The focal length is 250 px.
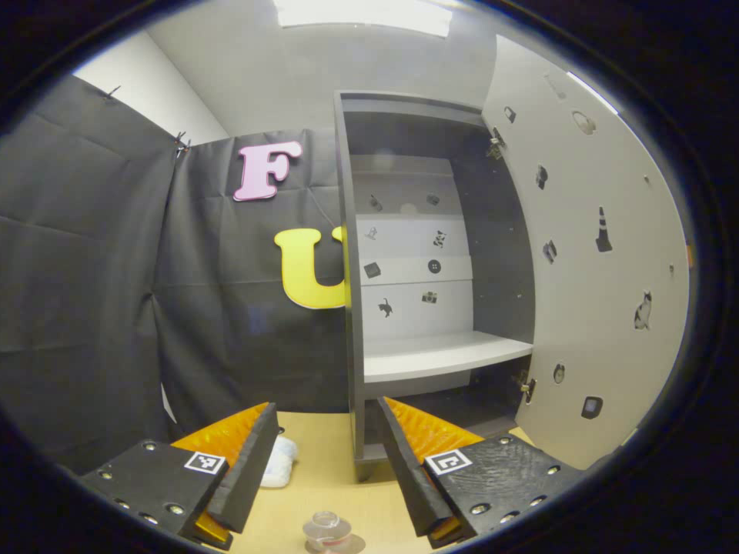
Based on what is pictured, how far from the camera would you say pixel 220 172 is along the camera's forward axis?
87.3 centimetres

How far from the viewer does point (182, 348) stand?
736mm

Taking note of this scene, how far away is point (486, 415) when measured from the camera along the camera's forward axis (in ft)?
1.583

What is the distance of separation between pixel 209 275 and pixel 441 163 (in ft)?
3.266

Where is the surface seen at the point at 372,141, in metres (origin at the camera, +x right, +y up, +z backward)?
(0.028, 0.454, -0.632)

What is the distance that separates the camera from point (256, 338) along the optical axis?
2.688 feet

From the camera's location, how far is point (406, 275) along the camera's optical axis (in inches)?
28.33

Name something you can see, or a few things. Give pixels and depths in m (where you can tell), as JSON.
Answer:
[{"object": "grey cabinet", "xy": [352, 308], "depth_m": 0.370}, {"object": "round coaster", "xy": [357, 545]}, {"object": "clear bottle", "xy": [326, 529]}, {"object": "table", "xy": [320, 454], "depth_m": 0.523}]

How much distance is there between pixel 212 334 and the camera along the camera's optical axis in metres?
0.781

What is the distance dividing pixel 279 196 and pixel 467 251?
75.5 centimetres

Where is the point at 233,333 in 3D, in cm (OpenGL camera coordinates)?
(-50.5, -24.6, -80.2)

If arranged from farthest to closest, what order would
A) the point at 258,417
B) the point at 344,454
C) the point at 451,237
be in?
the point at 451,237 > the point at 344,454 > the point at 258,417

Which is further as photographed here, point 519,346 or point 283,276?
point 283,276

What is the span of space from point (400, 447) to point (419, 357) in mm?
420

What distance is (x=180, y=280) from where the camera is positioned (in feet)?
2.509

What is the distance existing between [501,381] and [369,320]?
1.403ft

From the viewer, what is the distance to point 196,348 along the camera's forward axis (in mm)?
757

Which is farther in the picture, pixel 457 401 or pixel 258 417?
pixel 457 401
